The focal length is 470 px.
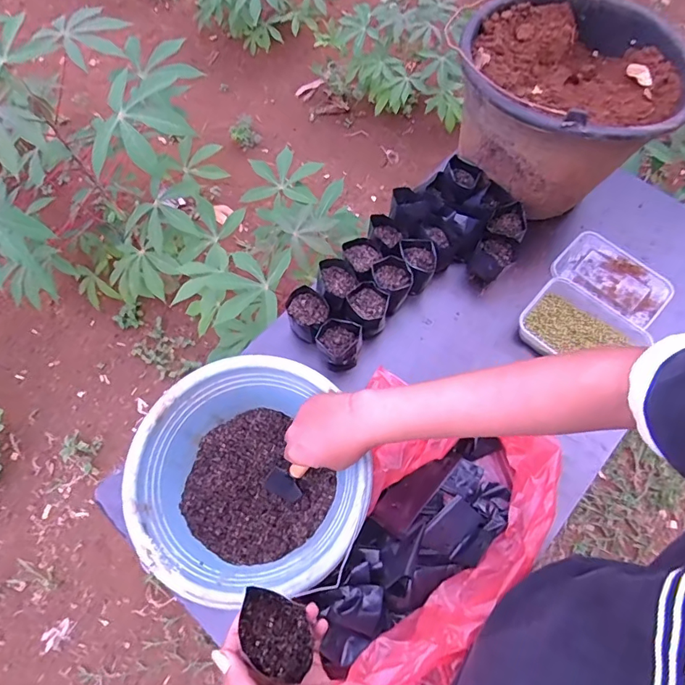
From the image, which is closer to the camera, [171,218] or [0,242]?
[0,242]

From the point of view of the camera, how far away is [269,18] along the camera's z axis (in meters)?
1.734

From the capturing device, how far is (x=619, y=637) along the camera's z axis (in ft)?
0.948

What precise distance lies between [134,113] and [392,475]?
89.1cm

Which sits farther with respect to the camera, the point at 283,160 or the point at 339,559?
the point at 283,160

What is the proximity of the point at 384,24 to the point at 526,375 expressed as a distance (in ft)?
5.364

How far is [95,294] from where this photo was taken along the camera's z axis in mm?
1418

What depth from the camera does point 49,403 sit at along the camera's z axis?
1402 mm

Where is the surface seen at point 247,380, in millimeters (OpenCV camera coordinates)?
(-113, 45, 552)

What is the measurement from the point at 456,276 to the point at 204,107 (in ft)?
5.069

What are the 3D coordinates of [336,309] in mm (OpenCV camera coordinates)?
(-9, -51, 716)

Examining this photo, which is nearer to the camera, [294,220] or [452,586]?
[452,586]

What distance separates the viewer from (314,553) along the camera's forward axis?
0.486 meters

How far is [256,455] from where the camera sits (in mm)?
597

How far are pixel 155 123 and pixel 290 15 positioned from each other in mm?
1180

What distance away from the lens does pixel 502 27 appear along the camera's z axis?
695 millimetres

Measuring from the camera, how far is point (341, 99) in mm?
1844

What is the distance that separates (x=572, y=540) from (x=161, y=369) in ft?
4.192

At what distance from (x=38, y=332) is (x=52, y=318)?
0.204 feet

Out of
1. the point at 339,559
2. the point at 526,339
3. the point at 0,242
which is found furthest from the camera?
the point at 0,242

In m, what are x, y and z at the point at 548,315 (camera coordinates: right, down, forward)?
(0.321, -0.042, 0.726)

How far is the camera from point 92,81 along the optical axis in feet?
6.381

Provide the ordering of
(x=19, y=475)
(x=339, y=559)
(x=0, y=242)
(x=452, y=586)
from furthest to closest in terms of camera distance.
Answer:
(x=19, y=475) → (x=0, y=242) → (x=452, y=586) → (x=339, y=559)
